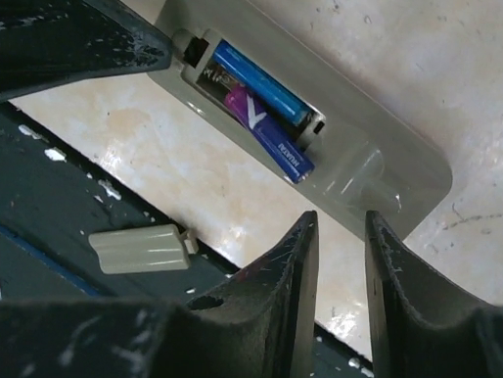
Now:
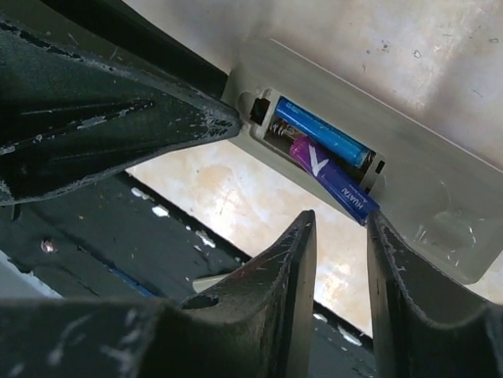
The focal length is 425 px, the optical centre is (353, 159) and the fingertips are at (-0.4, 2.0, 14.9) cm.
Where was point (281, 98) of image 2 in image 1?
[222, 41]
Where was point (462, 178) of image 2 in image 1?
[397, 147]
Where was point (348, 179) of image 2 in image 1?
[285, 136]
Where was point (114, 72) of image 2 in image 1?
out of view
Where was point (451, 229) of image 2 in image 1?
[381, 195]
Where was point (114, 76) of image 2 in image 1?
out of view
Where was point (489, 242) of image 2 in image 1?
[413, 210]
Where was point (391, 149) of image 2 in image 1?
[333, 111]
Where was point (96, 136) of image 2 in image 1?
out of view
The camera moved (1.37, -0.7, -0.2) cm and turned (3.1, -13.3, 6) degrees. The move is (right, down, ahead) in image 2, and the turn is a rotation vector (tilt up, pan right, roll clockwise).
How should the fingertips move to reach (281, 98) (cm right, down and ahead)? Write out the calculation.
Same point in image 1: (222, 41)
Lens distortion: small
With the camera's turn undone = (222, 41) rotated by (-3.1, 13.3, -6) degrees = (316, 79)
Disparity in x = 316 − 281 = 35 px
Pixels from centre = 316 − 353 = -37 px
Depth = (focal length × move right − pixels from centre × move ahead) ÷ disparity = (425 × 1.37 − (-37) × (-0.2)) ÷ 35 = (582.25 − 7.4) ÷ 35 = 574.85 ÷ 35 = 16.4 cm
Right of the camera = (x − centre x) × depth ÷ focal length = (281 − 353) × 16.4 ÷ 425 = -2.8 cm
Down from the camera = (y − centre y) × depth ÷ focal length = (98 − 159) × 16.4 ÷ 425 = -2.4 cm
Offset = (right, down, depth) − fingertips = (-2.8, -2.4, 16.4) − (-0.4, 2.0, 14.9) = (-2.4, -4.4, 1.5) cm
If I closed now, would that point be between the fingertips? no
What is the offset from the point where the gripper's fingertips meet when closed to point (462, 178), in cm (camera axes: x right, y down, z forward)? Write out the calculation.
Same point in image 1: (397, 147)
Lens distortion: small
With the camera's turn undone = (397, 147) rotated by (-3.1, 13.3, -6) degrees = (501, 160)
Disparity in x = 501 − 462 = 39 px
Pixels from centre = 501 − 353 = 148 px
Depth = (focal length × move right − pixels from centre × move ahead) ÷ disparity = (425 × 1.37 − 148 × (-0.2)) ÷ 39 = (582.25 − (-29.6)) ÷ 39 = 611.85 ÷ 39 = 15.7 cm
Right of the camera = (x − centre x) × depth ÷ focal length = (462 − 353) × 15.7 ÷ 425 = 4.0 cm
Down from the camera = (y − centre y) × depth ÷ focal length = (178 − 159) × 15.7 ÷ 425 = 0.7 cm
Offset = (right, down, depth) − fingertips = (4.0, 0.7, 15.7) − (-0.4, 2.0, 14.9) = (4.4, -1.3, 0.8) cm
If I closed now, would that point be between the fingertips? no
